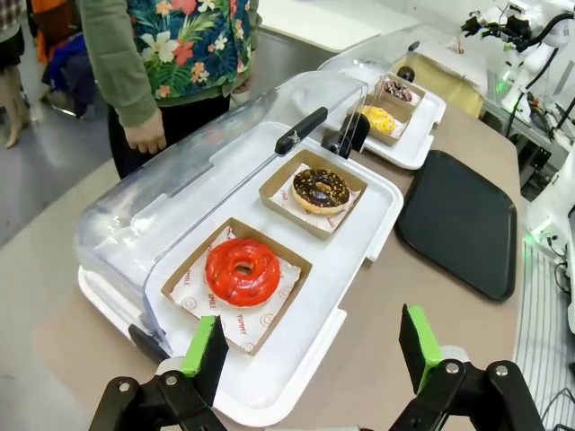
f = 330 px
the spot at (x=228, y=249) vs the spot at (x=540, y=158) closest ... The spot at (x=228, y=249)
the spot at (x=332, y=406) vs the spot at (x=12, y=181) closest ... The spot at (x=332, y=406)
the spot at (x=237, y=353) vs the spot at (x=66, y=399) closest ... The spot at (x=237, y=353)
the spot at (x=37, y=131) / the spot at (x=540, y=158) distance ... 3219 mm
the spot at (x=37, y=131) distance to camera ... 1681 mm
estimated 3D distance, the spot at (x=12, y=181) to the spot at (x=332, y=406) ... 2042 mm
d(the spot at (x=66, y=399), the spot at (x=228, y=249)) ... 1089 mm
